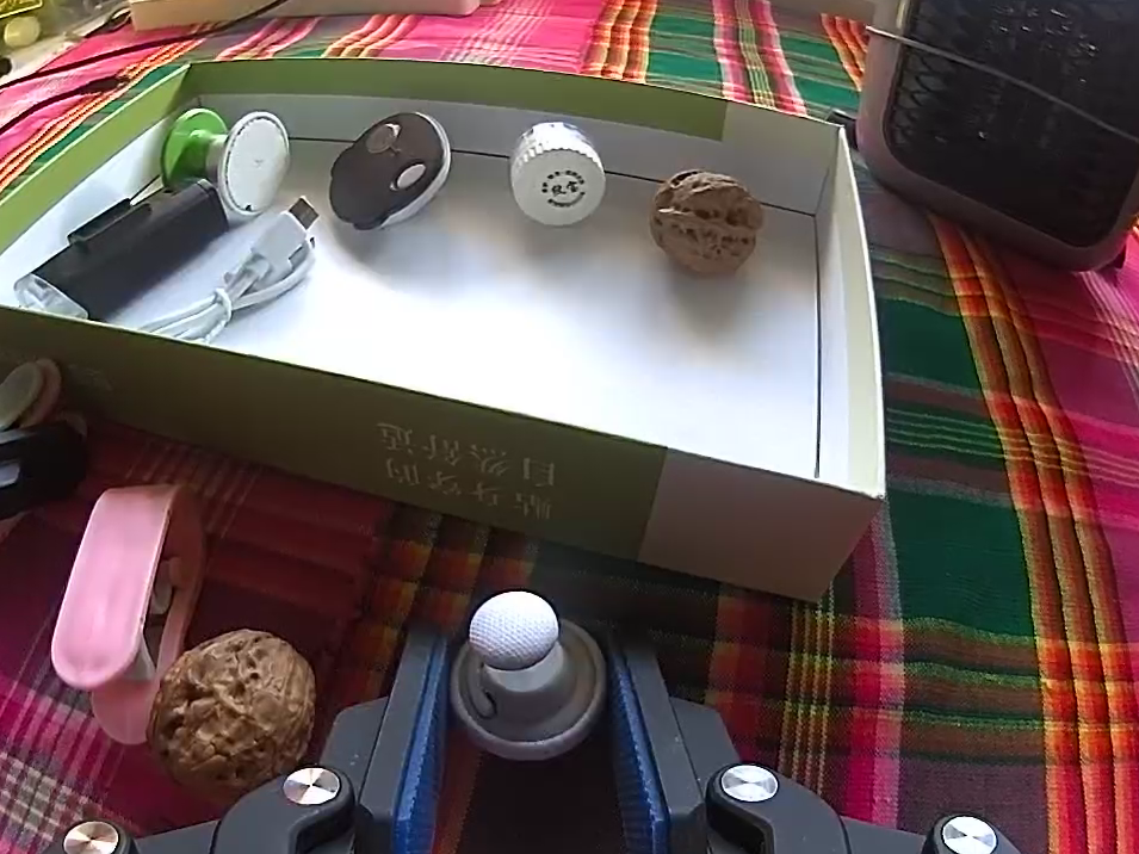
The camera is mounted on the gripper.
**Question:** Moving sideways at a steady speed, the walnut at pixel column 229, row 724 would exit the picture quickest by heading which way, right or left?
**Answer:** left

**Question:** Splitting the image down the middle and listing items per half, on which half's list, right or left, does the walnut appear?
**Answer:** left

